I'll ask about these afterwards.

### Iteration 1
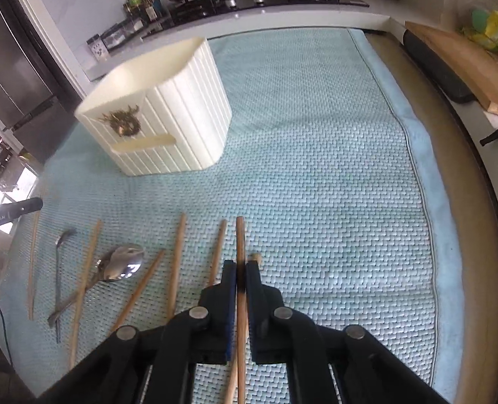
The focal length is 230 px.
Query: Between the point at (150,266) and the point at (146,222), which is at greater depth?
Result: Probably the point at (146,222).
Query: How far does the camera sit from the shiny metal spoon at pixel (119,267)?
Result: I'd say 21.7cm.
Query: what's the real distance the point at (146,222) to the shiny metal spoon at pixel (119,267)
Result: Close to 6.1cm.
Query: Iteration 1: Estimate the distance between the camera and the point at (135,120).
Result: Approximately 20.7cm.

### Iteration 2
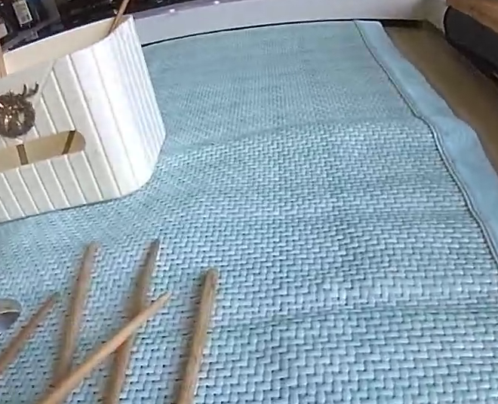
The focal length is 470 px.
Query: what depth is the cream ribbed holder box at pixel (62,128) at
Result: I'd estimate 32.4cm.
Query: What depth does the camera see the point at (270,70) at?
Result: The point at (270,70) sits about 57.5cm away.
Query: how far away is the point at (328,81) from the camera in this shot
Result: 51.6cm.
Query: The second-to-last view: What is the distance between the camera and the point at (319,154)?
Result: 24.7cm or so.

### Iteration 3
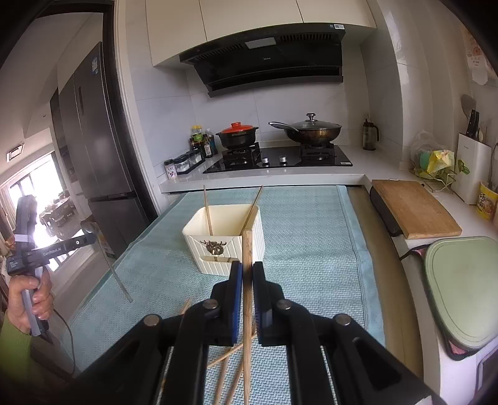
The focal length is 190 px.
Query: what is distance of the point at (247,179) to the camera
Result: The point at (247,179) sits about 83.9cm away.
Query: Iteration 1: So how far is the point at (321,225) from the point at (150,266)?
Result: ~16.9cm
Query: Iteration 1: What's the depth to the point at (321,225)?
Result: Roughly 20.4cm.
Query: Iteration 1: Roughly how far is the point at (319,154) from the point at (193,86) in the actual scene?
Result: Looks like 14.9cm.
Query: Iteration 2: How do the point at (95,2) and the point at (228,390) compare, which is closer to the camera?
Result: Looks like the point at (228,390).
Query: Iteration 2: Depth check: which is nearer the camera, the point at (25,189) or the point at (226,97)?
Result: The point at (25,189), I think.
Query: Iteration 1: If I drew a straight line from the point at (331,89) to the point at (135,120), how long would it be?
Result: It's about 27.6cm.
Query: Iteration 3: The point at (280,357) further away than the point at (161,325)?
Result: yes
